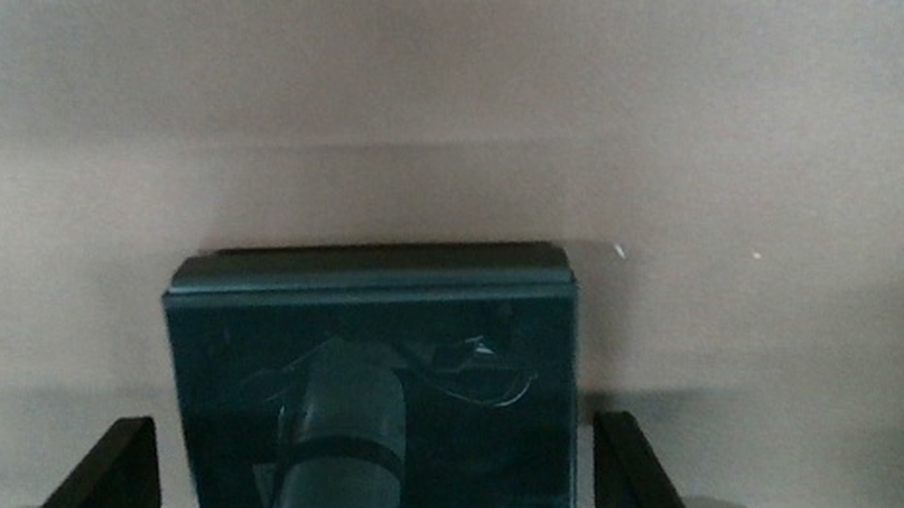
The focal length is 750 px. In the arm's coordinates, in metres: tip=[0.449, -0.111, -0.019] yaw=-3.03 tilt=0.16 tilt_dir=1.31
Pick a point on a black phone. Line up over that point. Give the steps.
Black phone: pixel (383, 408)
Spot straight below the gripper: (376, 429)
Offset right in the image ≈ 0.005 m
Offset up in the image ≈ 0.025 m
Image right, in the arm's axes = (cos(yaw), sin(yaw)) = (cos(-3.03), sin(-3.03)) = (-0.994, -0.111)
Image up, in the arm's axes = (-sin(yaw), cos(yaw)) = (0.111, -0.994)
Move = offset right × image right + offset up × image up = 0.005 × (-0.994, -0.111) + 0.025 × (0.111, -0.994) = (-0.002, -0.025) m
Target = tip + move = (0.449, -0.111) + (-0.002, -0.025) = (0.447, -0.136) m
Distance to move = √((-0.002)² + (-0.025)²) = 0.025 m
Already lined up (within 0.02 m)? 0.025 ≥ 0.02, so no
